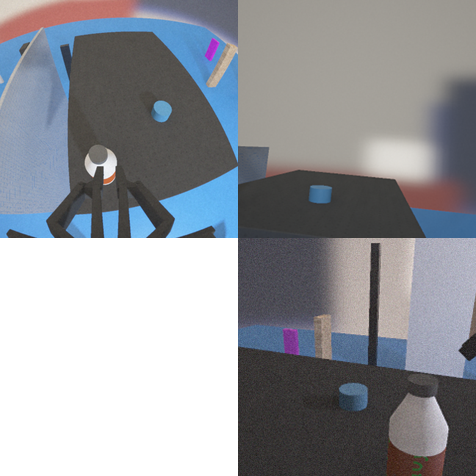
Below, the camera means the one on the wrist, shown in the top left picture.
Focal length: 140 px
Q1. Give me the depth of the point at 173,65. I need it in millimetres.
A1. Looks like 639 millimetres.

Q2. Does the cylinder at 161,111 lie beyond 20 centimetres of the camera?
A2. Yes

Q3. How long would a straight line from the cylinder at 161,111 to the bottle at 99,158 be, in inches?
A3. My estimate is 11.3 inches.

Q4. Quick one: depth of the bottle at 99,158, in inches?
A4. It's 8.1 inches away.

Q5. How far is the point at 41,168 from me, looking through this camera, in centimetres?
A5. About 54.5 centimetres.

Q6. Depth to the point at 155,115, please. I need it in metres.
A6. Somewhere near 0.439 metres.

